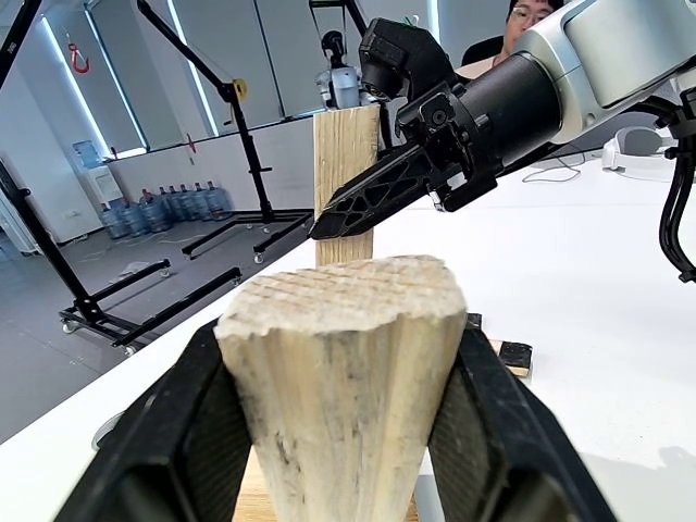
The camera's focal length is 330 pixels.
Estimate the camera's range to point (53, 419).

14.9 inches

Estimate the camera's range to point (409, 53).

6.4 inches

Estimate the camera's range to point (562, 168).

31.0 inches

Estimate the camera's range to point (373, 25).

6.4 inches

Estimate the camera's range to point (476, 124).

6.0 inches

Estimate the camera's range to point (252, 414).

2.8 inches

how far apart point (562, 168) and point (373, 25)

32.1 inches

